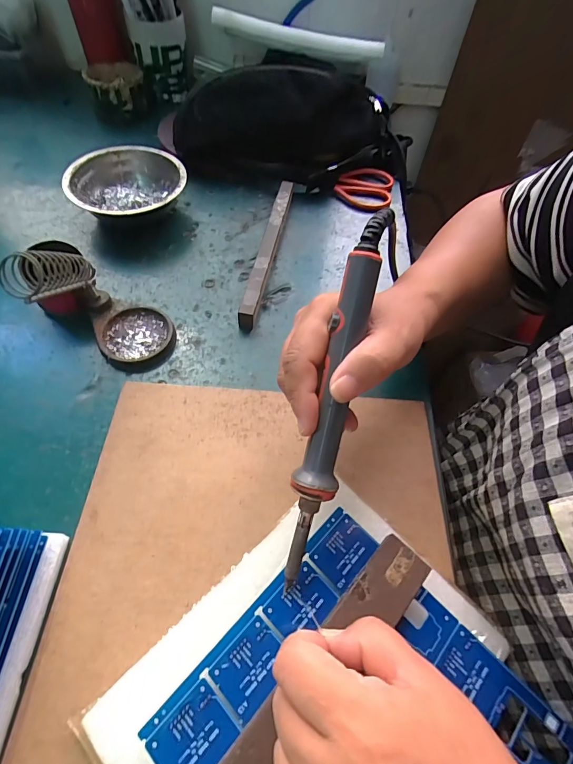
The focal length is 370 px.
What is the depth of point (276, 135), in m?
0.42
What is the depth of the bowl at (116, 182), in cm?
42.8
